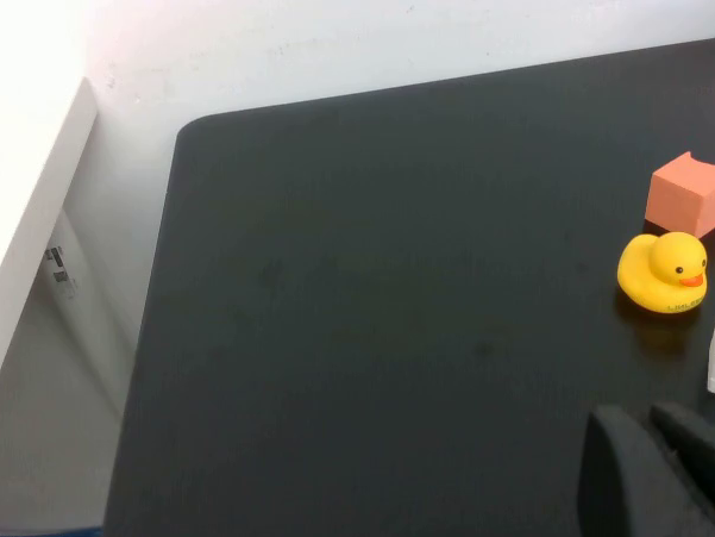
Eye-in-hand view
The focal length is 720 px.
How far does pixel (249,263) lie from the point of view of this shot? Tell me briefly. In camera coordinates, pixel (249,263) has a depth of 51.0 cm.
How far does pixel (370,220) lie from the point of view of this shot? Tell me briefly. In camera coordinates, pixel (370,220) has a depth of 53.2 cm.
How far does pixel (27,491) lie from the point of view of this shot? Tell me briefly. In camera coordinates, pixel (27,491) has a depth of 86.2 cm.
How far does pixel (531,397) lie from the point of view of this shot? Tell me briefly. In camera coordinates, pixel (531,397) has a depth of 38.8 cm.
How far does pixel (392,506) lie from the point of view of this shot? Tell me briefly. In camera coordinates, pixel (392,506) has a depth of 34.8 cm.
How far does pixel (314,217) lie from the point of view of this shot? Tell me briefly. In camera coordinates, pixel (314,217) has a depth of 54.4 cm.
